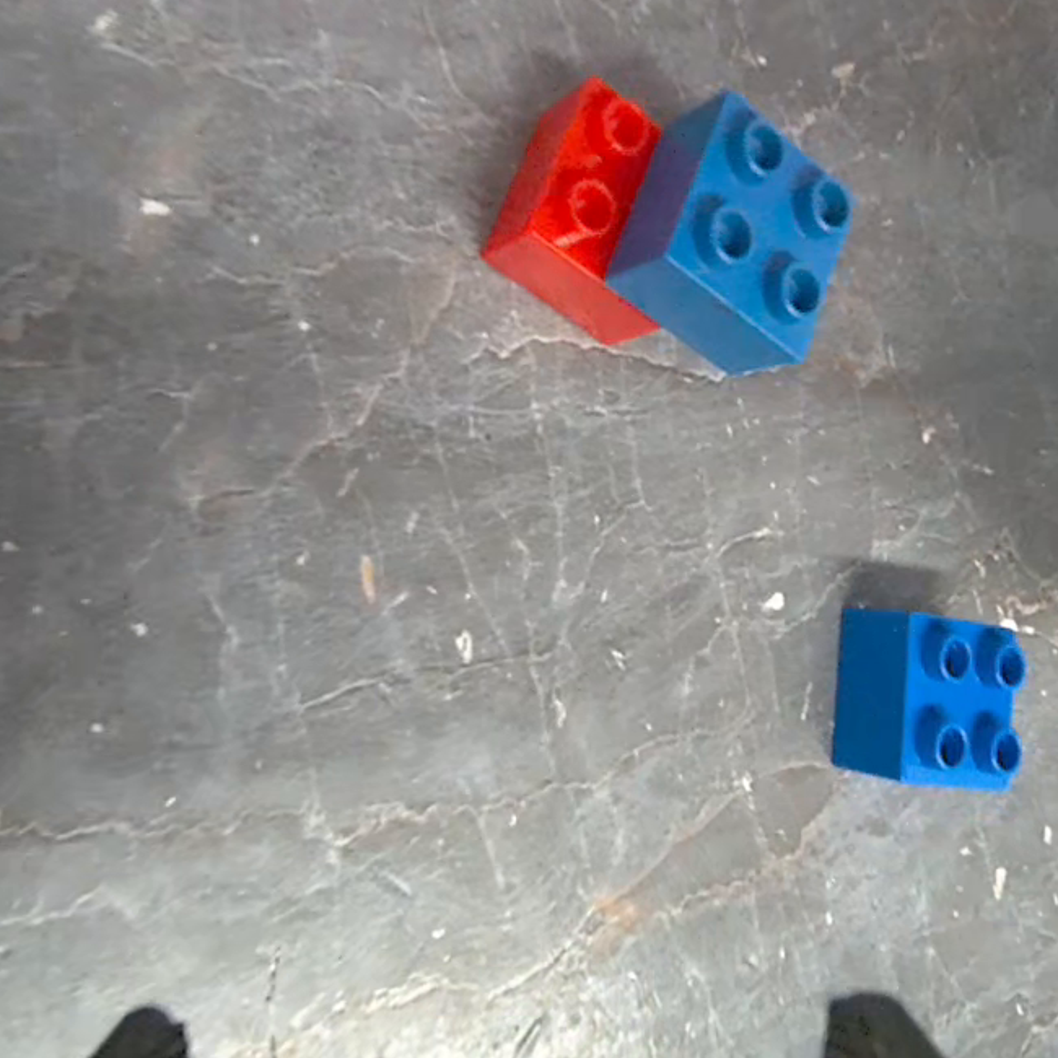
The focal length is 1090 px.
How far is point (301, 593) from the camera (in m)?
0.180
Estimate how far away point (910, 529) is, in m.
0.245
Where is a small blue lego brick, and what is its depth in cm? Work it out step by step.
Pixel: (733, 241)
Edge pixels: (647, 172), (823, 302)
Apparent size = √((823 − 647)² + (302 − 172)²) = 219 px
True size ≈ 3.6 cm
Distance from the camera = focal length × true size / apparent size = 1090 × 3.6 / 219 = 17.9 cm
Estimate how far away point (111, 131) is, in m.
0.172
